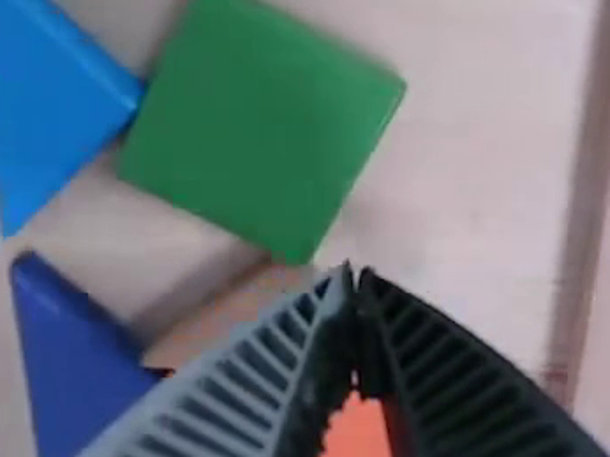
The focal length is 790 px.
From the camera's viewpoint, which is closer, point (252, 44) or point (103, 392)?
point (252, 44)

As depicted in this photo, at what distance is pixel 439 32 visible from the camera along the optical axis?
12.3 centimetres

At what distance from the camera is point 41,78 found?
128mm

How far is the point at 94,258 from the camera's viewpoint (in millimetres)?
149

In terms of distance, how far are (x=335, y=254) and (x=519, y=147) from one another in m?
0.038

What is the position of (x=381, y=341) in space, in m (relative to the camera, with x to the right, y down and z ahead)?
(0.010, 0.015, 0.107)

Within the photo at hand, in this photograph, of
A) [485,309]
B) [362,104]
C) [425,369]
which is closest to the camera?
[425,369]

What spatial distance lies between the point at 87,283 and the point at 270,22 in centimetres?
6.2

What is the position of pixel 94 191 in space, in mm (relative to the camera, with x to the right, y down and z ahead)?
(-36, -7, 143)

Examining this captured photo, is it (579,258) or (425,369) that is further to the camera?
(579,258)

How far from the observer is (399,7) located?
0.122 m

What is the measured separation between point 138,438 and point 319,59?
59 millimetres

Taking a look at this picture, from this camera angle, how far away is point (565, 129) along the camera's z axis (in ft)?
0.417

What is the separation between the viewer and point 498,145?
0.130 metres

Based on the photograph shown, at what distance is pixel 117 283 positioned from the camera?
15.0cm

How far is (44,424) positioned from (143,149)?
62mm

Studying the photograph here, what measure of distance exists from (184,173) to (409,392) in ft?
0.178

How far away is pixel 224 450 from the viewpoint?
0.302 feet

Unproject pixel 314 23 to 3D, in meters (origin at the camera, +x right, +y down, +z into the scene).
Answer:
(0.001, -0.032, 0.125)

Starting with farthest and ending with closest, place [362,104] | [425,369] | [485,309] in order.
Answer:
[485,309] → [362,104] → [425,369]

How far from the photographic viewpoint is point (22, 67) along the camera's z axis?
0.418ft

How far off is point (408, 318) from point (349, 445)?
0.179 ft

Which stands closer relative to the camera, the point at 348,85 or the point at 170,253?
the point at 348,85
